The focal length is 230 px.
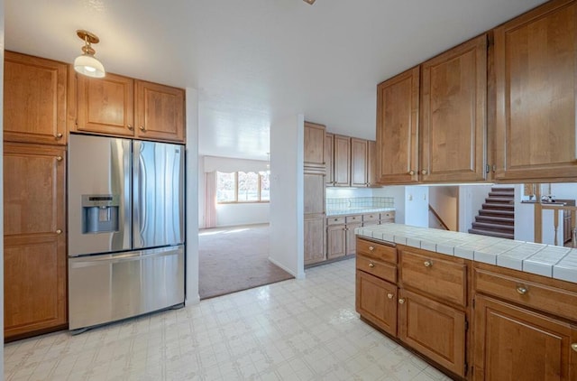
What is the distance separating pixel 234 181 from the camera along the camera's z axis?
7918 mm

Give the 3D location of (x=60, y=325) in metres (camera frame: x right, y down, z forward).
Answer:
(-2.01, 1.19, 2.03)

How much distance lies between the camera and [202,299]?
2.66 meters

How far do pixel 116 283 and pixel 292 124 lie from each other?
2769 millimetres

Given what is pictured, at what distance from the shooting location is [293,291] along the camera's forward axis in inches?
115

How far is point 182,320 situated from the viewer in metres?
2.24

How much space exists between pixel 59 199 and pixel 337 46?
266 centimetres

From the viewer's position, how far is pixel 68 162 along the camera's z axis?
2.01 meters

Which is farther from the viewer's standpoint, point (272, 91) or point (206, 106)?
point (206, 106)

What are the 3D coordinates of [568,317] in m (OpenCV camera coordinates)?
(1.35, 0.61, 1.11)

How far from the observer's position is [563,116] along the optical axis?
1.29 meters

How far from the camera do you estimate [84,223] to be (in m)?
2.04

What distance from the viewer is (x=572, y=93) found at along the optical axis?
126 cm

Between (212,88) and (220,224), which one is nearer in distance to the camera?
(212,88)

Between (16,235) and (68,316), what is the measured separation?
0.80 metres

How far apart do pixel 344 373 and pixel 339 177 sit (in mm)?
3212

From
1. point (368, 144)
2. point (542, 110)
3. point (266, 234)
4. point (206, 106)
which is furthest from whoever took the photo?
point (266, 234)

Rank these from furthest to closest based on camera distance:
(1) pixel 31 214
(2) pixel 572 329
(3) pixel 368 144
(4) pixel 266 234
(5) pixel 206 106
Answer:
1. (4) pixel 266 234
2. (3) pixel 368 144
3. (5) pixel 206 106
4. (1) pixel 31 214
5. (2) pixel 572 329

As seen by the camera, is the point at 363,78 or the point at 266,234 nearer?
the point at 363,78

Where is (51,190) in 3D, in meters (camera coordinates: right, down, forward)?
(-2.04, 0.00, 1.98)

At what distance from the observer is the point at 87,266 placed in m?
2.03

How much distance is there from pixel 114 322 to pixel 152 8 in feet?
8.63

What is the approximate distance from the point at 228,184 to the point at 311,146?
480 cm
